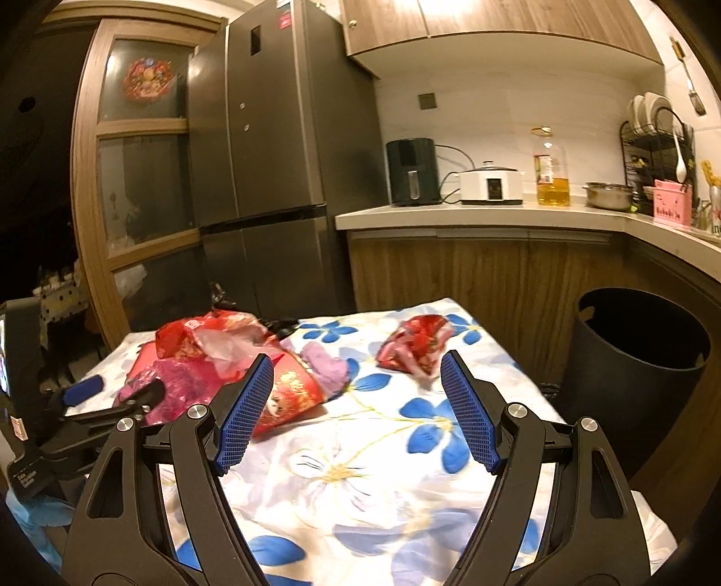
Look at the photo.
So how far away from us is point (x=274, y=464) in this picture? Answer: 196 millimeters
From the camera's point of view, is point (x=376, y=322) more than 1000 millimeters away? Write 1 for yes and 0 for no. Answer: 0
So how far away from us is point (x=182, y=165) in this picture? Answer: 1110 millimeters
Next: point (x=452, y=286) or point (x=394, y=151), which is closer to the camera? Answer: point (x=452, y=286)
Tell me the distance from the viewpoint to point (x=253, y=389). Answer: 93 millimeters
